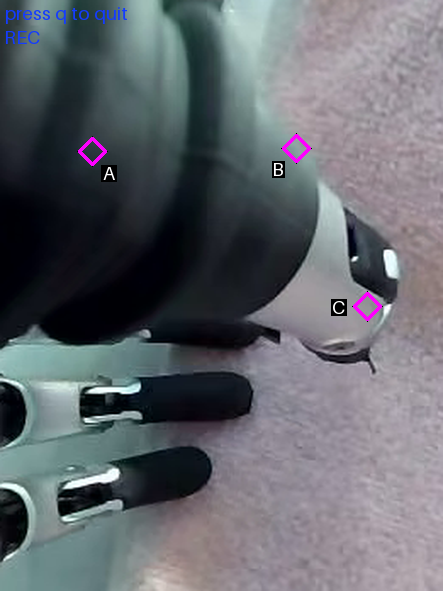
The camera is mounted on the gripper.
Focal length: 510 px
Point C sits 90 millimetres from the camera.
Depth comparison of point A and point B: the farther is point B.
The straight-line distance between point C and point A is 53 millimetres.
